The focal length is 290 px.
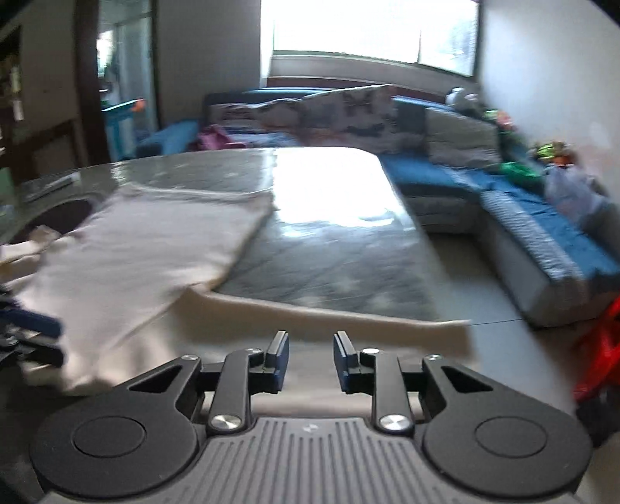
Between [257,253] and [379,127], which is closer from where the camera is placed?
[257,253]

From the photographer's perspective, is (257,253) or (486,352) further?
(486,352)

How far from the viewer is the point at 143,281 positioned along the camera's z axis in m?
0.247

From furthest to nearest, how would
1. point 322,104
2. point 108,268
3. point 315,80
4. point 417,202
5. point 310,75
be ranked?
point 310,75
point 315,80
point 322,104
point 417,202
point 108,268

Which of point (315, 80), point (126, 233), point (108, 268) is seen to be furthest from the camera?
point (315, 80)

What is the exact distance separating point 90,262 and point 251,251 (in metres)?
0.200

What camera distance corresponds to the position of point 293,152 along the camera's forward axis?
0.577 meters

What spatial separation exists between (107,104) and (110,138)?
646mm

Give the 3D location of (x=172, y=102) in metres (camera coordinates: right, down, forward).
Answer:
(-1.021, -1.244, 1.712)

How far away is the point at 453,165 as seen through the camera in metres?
1.651

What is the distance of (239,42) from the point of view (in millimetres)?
1504

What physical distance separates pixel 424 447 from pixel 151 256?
1.001 feet

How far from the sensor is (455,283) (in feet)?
4.205

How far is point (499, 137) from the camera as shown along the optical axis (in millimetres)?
1706

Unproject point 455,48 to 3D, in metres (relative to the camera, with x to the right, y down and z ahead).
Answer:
(1.477, -2.230, 1.986)

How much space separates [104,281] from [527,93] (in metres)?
2.750

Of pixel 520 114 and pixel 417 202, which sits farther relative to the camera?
pixel 520 114

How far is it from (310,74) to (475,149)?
153.6cm

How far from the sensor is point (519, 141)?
1629mm

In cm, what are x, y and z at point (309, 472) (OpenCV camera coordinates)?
(0.0, 3.8, 4.5)

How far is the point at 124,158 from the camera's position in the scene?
2702 mm

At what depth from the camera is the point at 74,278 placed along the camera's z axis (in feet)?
0.792

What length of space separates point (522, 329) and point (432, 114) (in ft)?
4.954
